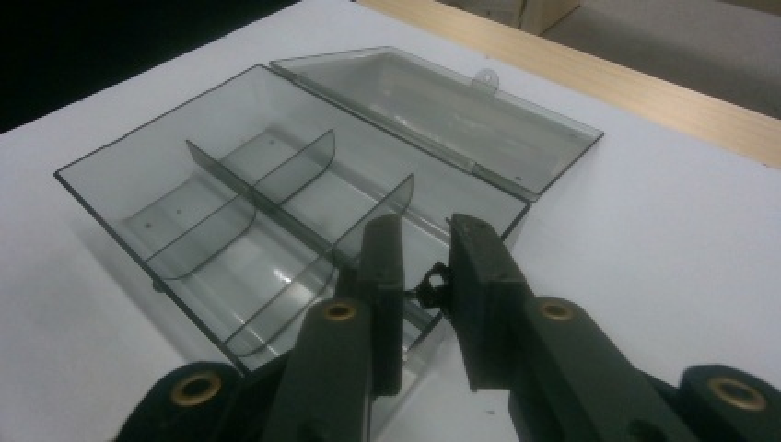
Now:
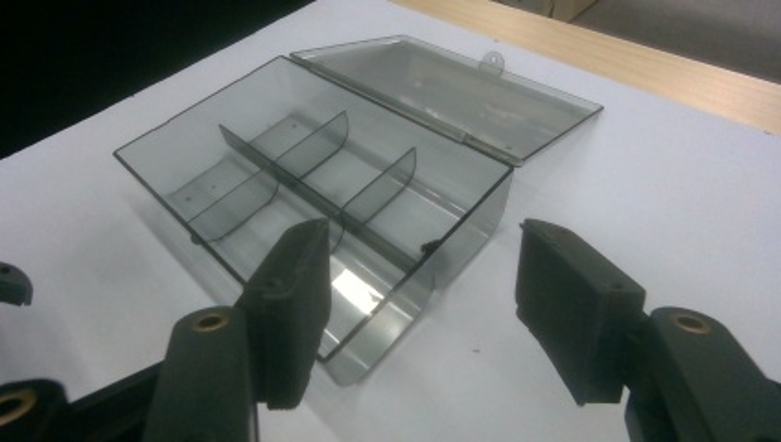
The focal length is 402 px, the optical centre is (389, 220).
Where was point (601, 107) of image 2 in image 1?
[602, 134]
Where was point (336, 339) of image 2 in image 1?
hidden
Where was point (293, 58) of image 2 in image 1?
[273, 67]
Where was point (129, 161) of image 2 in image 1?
[74, 183]
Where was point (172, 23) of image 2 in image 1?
[131, 19]
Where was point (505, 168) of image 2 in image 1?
[521, 204]
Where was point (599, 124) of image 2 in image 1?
[600, 151]
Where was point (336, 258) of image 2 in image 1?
hidden
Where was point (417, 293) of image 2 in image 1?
[428, 349]
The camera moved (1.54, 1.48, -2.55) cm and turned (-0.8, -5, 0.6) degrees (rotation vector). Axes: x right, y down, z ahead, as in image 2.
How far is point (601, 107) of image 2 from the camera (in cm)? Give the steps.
In image 1: (602, 134)
Lens distortion: small
With the camera's turn undone = (602, 134) rotated by (0.8, 5, -0.6) degrees = (649, 121)
Shift in x = 649 - 601 = 48 px
Pixels from centre = 649 - 389 = 260 px
Depth = (focal length · move right - pixels from centre · move ahead) / shift = (402 · 1.54 - 260 · (-2.55)) / 48 = (619.08 - (-663)) / 48 = 1282.08 / 48 = 26.7 cm
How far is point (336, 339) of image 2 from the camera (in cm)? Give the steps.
In image 1: hidden, so can't triangulate
Estimated depth ≈ 19.0 cm
